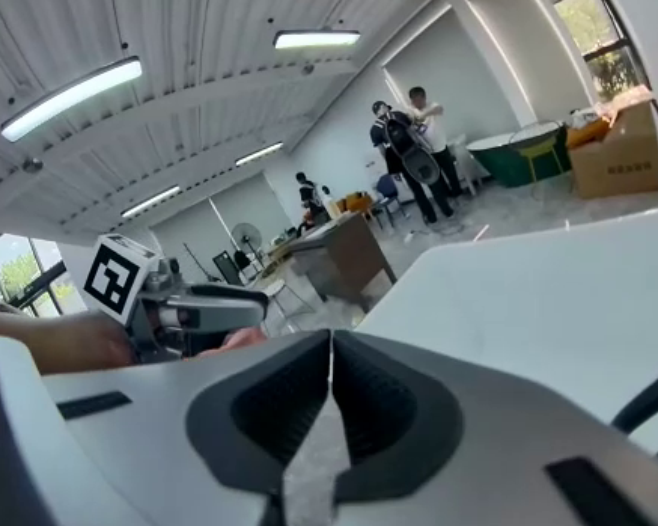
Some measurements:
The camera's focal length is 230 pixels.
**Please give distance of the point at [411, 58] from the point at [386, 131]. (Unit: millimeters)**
Straight line: 1901 mm.

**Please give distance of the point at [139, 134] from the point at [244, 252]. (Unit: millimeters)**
Straight line: 3443 mm.

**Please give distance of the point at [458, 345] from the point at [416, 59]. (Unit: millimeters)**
Straight line: 3986 mm.

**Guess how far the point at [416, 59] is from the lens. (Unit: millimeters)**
About 2546 mm.

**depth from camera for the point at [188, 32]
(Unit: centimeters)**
Depth: 116.3 cm.

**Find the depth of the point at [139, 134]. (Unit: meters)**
About 2.103 m from the camera.

